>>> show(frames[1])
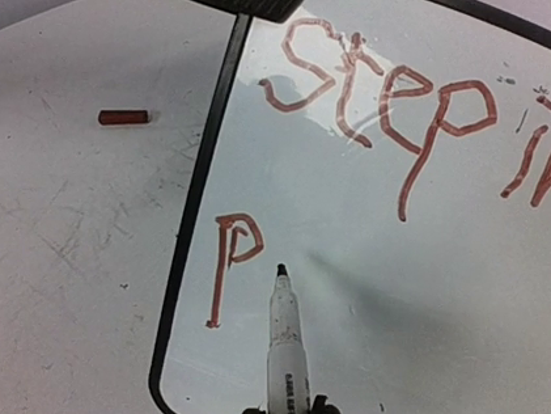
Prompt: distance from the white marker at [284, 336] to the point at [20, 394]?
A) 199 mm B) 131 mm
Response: A

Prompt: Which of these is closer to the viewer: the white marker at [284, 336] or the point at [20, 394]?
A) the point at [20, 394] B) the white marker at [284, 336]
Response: B

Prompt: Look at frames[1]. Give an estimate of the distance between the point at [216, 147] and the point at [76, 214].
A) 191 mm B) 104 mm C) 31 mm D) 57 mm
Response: A

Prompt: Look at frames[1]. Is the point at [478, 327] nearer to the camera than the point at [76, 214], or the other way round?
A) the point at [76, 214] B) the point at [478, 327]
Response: B

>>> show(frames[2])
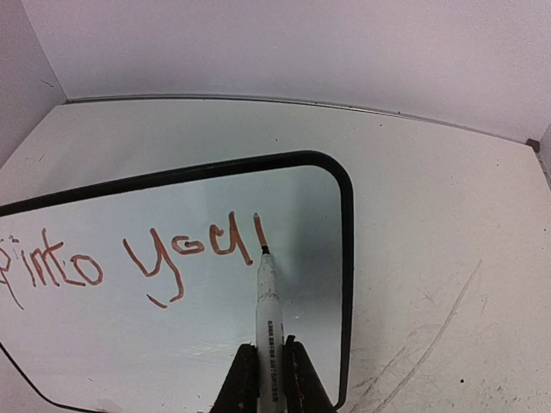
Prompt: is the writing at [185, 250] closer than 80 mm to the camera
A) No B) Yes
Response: A

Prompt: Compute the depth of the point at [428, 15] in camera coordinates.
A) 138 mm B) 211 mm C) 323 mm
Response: C

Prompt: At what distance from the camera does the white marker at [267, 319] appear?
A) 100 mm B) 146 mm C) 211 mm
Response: A

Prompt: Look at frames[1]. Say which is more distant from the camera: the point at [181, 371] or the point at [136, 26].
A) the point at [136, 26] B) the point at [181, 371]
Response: A

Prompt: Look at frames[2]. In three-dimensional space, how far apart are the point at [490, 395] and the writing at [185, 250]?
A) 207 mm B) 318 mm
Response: B

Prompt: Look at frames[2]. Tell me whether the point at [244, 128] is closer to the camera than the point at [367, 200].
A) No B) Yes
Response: A

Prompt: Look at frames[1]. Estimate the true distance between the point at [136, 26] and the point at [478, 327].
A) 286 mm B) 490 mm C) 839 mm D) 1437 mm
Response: B

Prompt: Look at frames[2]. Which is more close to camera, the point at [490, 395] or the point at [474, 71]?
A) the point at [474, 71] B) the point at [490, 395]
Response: B

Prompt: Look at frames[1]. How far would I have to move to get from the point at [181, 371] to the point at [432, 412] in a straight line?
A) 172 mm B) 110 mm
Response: B

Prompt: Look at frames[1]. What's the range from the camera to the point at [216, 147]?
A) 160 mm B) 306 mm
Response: A

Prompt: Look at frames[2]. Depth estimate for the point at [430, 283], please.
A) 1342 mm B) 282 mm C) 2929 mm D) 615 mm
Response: B

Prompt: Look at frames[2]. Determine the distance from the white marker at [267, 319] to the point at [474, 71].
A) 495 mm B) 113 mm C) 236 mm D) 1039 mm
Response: A

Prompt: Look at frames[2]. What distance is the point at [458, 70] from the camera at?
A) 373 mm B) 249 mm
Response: A

